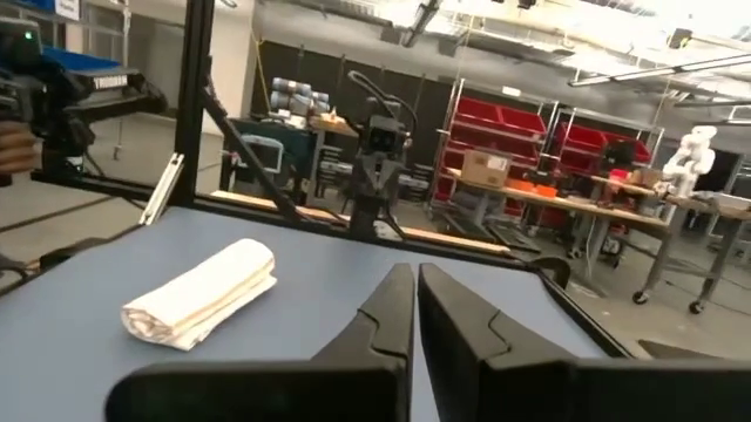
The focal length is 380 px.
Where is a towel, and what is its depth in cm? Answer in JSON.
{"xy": [176, 314], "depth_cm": 36.7}
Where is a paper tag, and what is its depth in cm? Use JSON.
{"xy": [496, 162], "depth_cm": 267.4}
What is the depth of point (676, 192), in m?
3.019
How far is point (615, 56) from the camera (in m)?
4.053
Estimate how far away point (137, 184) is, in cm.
73.9
